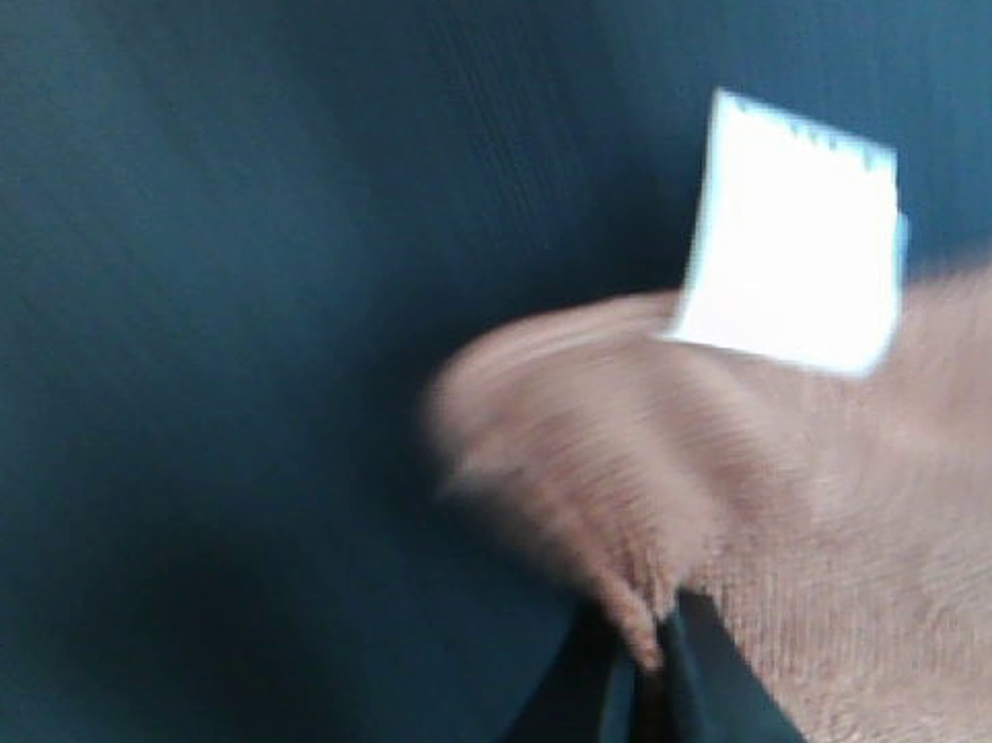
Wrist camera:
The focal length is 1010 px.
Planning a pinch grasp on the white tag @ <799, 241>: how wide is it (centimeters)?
3.1 centimeters

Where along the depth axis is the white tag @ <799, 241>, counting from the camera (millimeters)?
145 millimeters

